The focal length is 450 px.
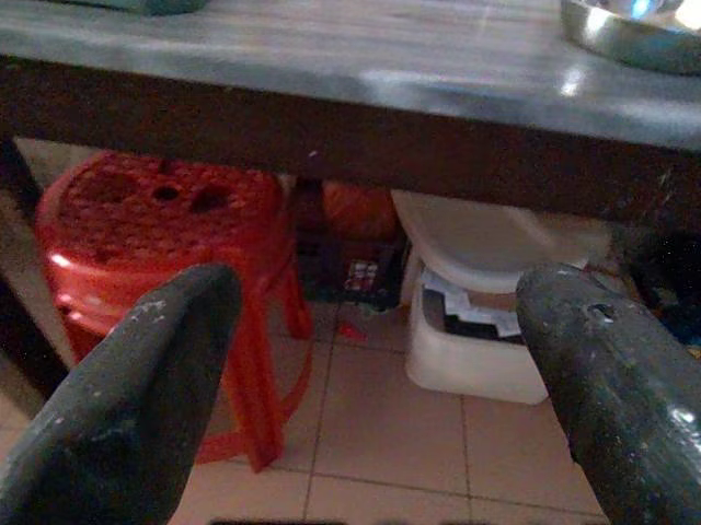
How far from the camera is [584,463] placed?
0.074m

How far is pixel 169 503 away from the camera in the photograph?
2.69 inches

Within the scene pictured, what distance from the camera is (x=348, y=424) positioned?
2.827ft

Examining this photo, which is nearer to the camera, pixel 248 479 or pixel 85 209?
pixel 85 209

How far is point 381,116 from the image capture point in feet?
0.794

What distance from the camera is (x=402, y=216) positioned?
0.809m

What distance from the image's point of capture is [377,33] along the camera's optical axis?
11.88 inches

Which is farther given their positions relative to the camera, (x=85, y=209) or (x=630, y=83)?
(x=85, y=209)

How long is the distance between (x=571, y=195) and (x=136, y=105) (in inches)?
10.53

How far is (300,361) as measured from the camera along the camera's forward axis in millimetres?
933

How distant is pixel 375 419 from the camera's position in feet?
2.864

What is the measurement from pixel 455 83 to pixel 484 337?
0.563 meters

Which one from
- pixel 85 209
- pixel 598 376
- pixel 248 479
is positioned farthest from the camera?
pixel 248 479

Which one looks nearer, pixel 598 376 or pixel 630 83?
pixel 598 376

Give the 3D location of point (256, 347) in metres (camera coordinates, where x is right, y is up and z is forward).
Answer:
(-0.125, -0.105, 0.571)

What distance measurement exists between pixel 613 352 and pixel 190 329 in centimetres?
6.6

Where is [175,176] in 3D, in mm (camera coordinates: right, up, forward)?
(-225, 112, 558)

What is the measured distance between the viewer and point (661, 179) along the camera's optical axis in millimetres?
256

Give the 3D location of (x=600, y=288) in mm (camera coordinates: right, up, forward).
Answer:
(46, -4, 82)

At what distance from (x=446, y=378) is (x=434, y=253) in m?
0.266

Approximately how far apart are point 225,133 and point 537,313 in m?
0.229

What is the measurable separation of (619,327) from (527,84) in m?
0.225

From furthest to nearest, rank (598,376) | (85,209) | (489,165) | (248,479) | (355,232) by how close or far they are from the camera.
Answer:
(355,232) → (248,479) → (85,209) → (489,165) → (598,376)
